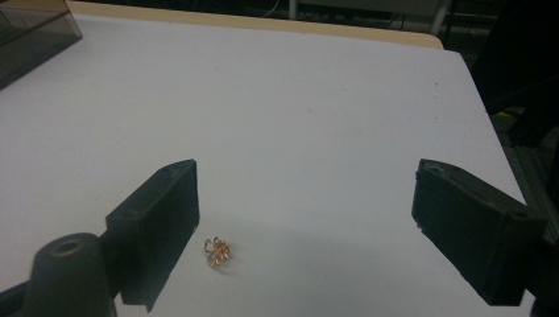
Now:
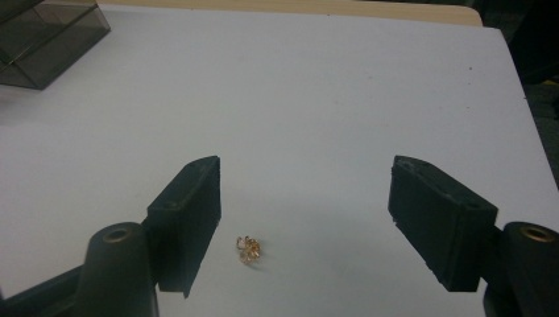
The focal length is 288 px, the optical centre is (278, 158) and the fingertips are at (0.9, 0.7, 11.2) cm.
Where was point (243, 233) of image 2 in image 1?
[212, 235]
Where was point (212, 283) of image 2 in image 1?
[176, 289]
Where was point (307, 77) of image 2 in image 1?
[283, 88]
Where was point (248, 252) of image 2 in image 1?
[217, 255]
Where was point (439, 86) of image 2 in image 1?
[409, 99]
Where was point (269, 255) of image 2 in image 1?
[241, 259]
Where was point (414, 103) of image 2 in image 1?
[388, 114]
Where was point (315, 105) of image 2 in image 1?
[291, 113]
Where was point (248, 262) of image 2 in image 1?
[216, 265]
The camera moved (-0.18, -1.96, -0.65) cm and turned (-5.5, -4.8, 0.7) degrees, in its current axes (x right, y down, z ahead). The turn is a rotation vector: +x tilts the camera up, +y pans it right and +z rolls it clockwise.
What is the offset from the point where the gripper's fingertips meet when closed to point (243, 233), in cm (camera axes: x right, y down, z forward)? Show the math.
In image 1: (212, 235)
Lens distortion: small
With the camera's turn undone = (212, 235) rotated by (5.5, 4.8, -0.7) degrees = (239, 206)
Shift in y = 206 − 233 = -27 px
Pixels from centre = 206 − 158 = 48 px
Depth = (focal length × move down − pixels from centre × move ahead) / shift = (288 × (-1.96) − 48 × (-0.65)) / (-27) = (-564.48 − (-31.2)) / (-27) = -533.28 / (-27) = 19.8 cm
Right of the camera = (x − centre x) × depth / focal length = (243 − 278) × 19.8 / 288 = -2.4 cm
Down from the camera = (y − centre y) × depth / focal length = (233 − 158) × 19.8 / 288 = 5.2 cm
From the fingertips = (right, down, depth) − fingertips = (-2.4, 5.2, 19.8) − (0.9, 0.7, 11.2) = (-3.3, 4.5, 8.6) cm
Is that point where the fingertips would close? no
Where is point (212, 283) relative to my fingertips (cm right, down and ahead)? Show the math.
In image 1: (176, 289)
Lens distortion: small
With the camera's turn undone = (176, 289) rotated by (5.5, 4.8, -0.7) degrees = (207, 255)
Shift in y = 255 − 283 = -28 px
Pixels from centre = 255 − 158 = 97 px
Depth = (focal length × move down − pixels from centre × move ahead) / shift = (288 × (-1.96) − 97 × (-0.65)) / (-28) = (-564.48 − (-63.05)) / (-28) = -501.43 / (-28) = 17.9 cm
Right of the camera = (x − centre x) × depth / focal length = (212 − 278) × 17.9 / 288 = -4.1 cm
Down from the camera = (y − centre y) × depth / focal length = (283 − 158) × 17.9 / 288 = 7.8 cm
From the fingertips = (right, down, depth) − fingertips = (-4.1, 7.8, 17.9) − (0.9, 0.7, 11.2) = (-5.0, 7.1, 6.7) cm
Is that point where the fingertips would close? no
